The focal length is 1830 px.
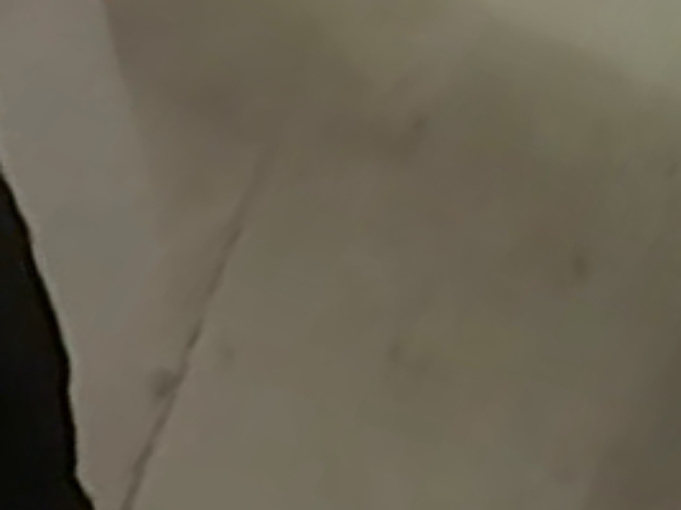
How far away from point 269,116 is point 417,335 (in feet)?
0.474

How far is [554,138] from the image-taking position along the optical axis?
75.4 cm

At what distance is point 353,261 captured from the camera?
0.746m

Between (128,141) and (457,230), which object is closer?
(457,230)

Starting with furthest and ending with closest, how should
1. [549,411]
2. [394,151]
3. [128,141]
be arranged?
1. [128,141]
2. [394,151]
3. [549,411]

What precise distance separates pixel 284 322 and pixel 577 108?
0.150 m

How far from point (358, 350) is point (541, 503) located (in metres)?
0.095

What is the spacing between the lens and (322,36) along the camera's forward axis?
2.589 feet

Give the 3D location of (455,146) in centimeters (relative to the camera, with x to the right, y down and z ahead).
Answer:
(4.8, -4.6, 77.2)

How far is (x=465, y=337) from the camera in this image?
2.412 ft

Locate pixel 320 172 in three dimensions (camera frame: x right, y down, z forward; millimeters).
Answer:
(-9, -35, 780)

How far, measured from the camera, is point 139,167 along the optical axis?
88.7cm

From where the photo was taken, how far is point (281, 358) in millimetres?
744

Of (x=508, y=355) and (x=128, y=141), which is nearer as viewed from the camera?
(x=508, y=355)

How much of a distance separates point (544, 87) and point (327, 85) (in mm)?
98

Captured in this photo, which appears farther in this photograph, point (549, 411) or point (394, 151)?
point (394, 151)

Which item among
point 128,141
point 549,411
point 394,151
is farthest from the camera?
point 128,141

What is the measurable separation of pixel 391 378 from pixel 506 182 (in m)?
0.093

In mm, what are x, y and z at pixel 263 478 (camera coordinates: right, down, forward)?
(-31, 91, 751)

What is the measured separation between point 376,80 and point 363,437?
0.157 meters

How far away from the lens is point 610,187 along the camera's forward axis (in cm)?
74.6

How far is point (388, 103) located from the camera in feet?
2.607

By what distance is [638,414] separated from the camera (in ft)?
2.344
